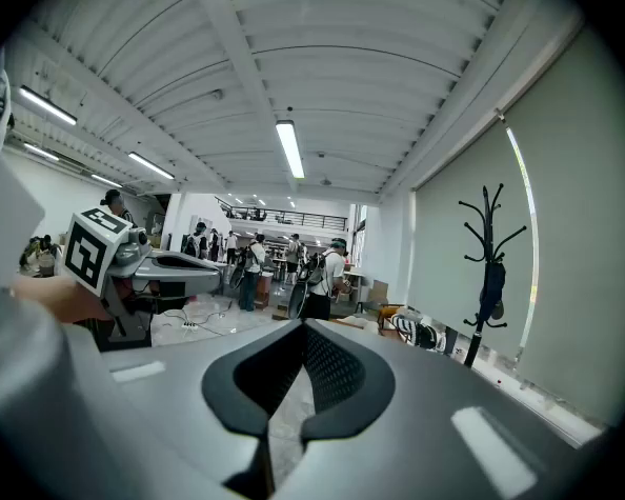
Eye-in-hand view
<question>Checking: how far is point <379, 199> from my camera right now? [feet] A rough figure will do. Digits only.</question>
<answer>11</answer>
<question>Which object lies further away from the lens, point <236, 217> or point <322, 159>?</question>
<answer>point <236, 217></answer>
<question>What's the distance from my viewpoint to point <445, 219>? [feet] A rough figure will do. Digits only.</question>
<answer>5</answer>
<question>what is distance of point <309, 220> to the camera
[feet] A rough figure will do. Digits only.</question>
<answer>17</answer>
